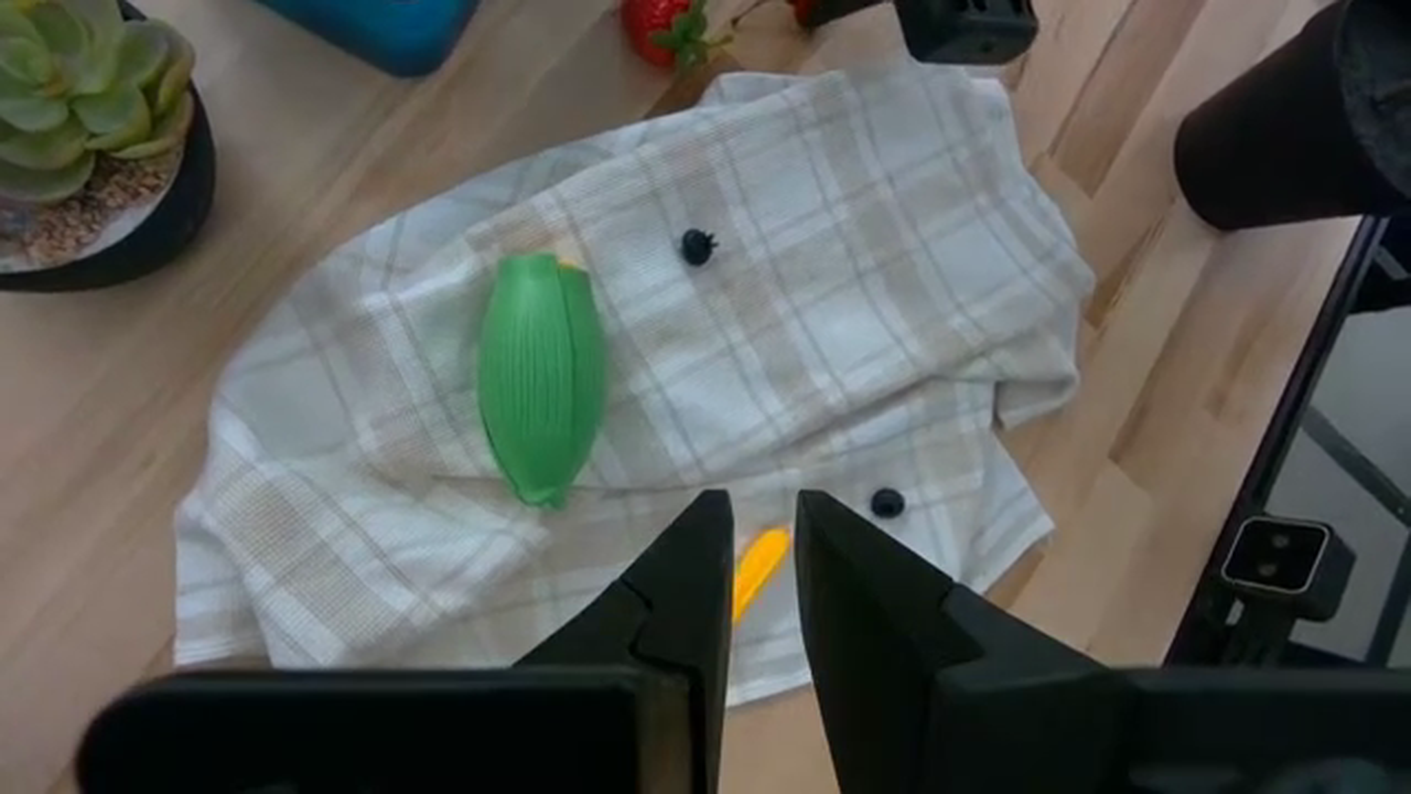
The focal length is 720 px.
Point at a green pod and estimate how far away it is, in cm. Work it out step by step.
Location: (541, 387)
Edges: (542, 254), (542, 506)
Apparent span = 506 - 254 = 252 px
Real span ≈ 9.0 cm
Depth = focal length × real span / apparent span = 720 × 9.0 / 252 = 25.7 cm
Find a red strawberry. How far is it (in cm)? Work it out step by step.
Location: (664, 51)
Edges: (629, 35), (702, 35)
Apparent span = 702 - 629 = 73 px
Real span ≈ 3.3 cm
Depth = focal length × real span / apparent span = 720 × 3.3 / 73 = 32.5 cm
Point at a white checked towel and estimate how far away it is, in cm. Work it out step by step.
Location: (825, 360)
Edges: (211, 432), (1080, 298)
Apparent span = √((1080 - 211)² + (432 - 298)²) = 879 px
Real span ≈ 37.8 cm
Depth = focal length × real span / apparent span = 720 × 37.8 / 879 = 31.0 cm
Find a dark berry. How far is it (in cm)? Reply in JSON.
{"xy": [697, 243], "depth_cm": 30.2}
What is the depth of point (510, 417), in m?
0.248
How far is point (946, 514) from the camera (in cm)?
35.1
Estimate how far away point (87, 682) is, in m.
0.242
